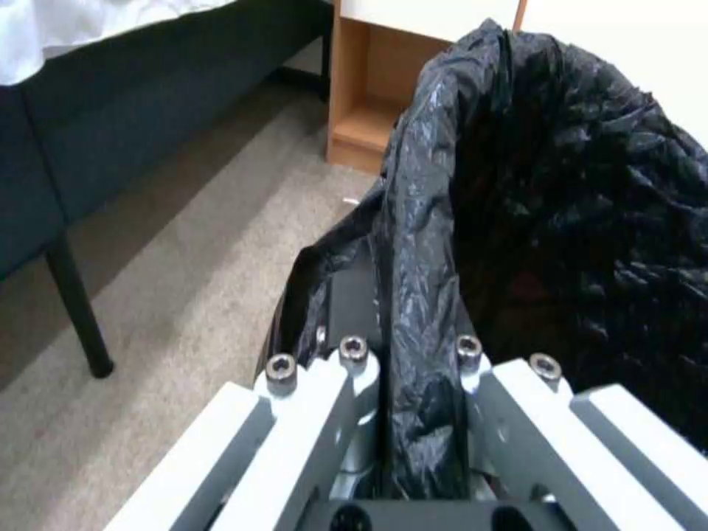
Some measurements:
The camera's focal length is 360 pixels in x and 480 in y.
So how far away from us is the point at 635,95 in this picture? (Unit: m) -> It's about 0.163 m away.
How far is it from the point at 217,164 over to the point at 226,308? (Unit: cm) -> About 38.9 cm, straight-line.
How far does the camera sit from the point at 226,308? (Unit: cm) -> 60.3 cm, roughly.
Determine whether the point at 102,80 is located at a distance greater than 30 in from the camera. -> No
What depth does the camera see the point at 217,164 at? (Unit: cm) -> Maybe 88.5 cm.
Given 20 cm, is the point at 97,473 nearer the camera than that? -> No
